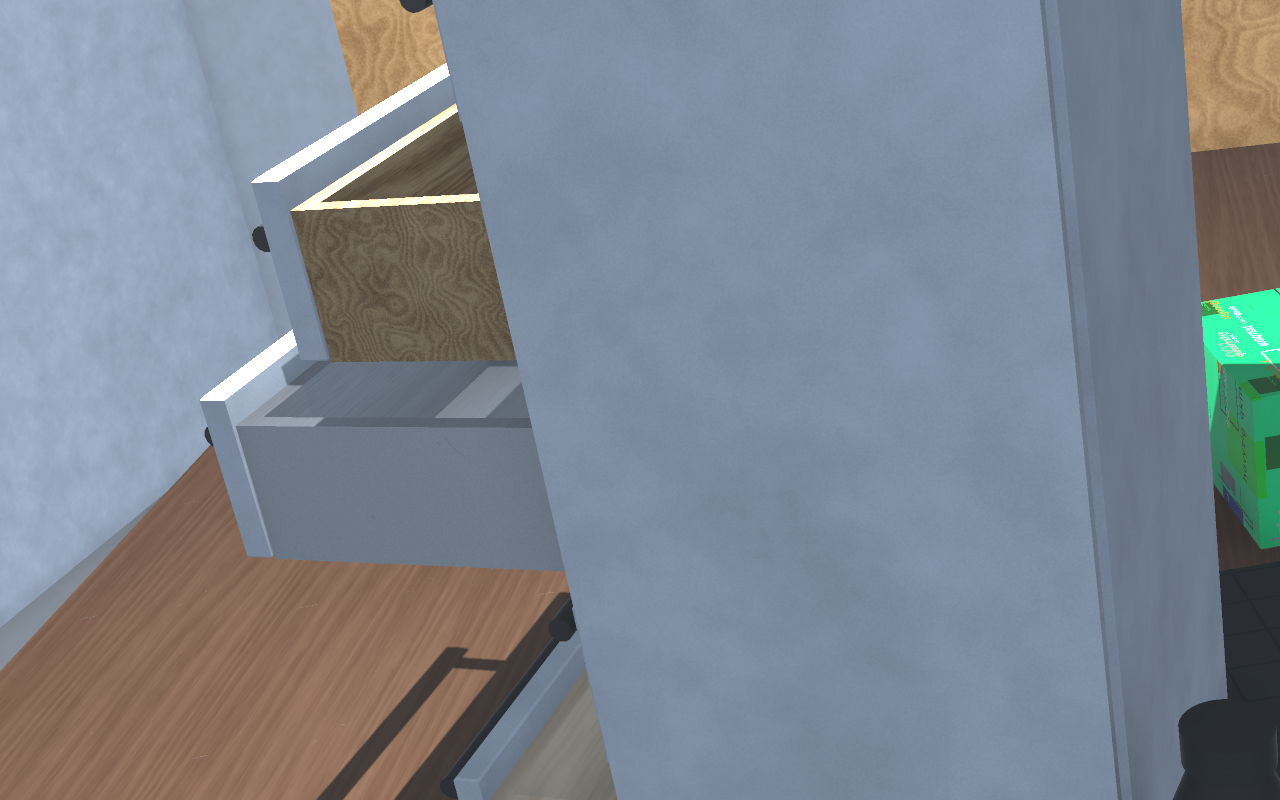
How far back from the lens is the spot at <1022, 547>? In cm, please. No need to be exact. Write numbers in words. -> Fifty-nine centimetres
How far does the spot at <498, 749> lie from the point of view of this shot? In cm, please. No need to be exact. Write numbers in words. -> Seventy-seven centimetres
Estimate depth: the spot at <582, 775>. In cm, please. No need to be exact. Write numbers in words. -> Eighty-two centimetres
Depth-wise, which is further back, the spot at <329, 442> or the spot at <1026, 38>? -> The spot at <329, 442>
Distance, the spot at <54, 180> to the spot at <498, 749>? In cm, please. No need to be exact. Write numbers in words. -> Two hundred ninety-two centimetres
